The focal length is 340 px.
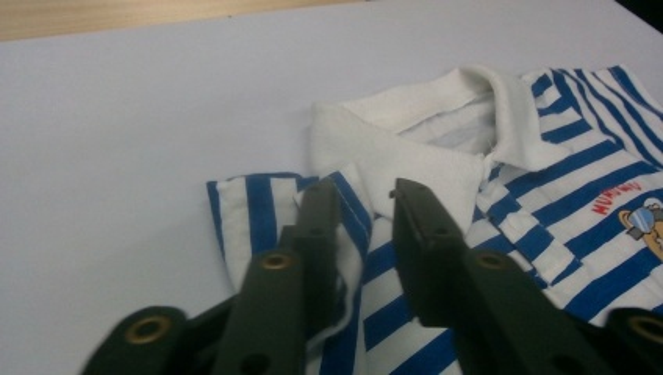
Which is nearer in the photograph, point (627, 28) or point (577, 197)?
point (577, 197)

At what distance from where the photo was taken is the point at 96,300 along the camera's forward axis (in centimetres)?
10.2

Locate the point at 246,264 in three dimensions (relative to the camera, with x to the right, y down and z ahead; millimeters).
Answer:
(-28, 25, 109)

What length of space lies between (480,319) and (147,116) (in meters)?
0.144

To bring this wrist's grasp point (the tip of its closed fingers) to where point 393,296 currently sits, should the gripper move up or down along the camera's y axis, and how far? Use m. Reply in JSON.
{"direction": "down", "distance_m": 0.031}

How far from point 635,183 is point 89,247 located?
0.256 metres

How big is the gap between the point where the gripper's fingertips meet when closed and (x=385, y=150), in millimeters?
39

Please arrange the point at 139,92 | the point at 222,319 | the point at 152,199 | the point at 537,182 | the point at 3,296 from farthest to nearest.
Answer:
the point at 537,182 > the point at 139,92 > the point at 152,199 > the point at 3,296 > the point at 222,319

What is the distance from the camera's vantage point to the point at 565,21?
11.70 inches

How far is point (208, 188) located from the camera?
12.8 cm

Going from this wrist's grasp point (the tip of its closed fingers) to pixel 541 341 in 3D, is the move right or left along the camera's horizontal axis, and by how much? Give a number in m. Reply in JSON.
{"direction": "right", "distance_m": 0.022}

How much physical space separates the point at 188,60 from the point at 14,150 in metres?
0.079

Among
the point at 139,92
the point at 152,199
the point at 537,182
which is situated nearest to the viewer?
the point at 152,199

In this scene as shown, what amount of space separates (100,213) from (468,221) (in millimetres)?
134

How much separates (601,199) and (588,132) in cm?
5.6

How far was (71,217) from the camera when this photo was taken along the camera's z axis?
0.374 feet

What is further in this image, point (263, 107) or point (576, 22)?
point (576, 22)

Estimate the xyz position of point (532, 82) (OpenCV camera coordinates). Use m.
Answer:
(0.129, -0.068, 0.217)

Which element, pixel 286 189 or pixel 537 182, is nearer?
pixel 286 189

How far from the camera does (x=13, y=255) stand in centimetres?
10.4

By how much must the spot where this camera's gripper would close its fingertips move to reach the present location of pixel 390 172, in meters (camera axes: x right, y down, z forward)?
(0.014, -0.014, 0.026)

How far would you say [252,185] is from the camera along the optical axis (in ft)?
0.394

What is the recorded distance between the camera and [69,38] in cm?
15.6

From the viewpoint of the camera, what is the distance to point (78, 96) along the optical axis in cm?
14.0

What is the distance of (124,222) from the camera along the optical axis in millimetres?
117

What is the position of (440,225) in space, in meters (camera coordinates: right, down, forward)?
(0.025, 0.009, 0.078)

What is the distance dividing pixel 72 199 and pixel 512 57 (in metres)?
0.270
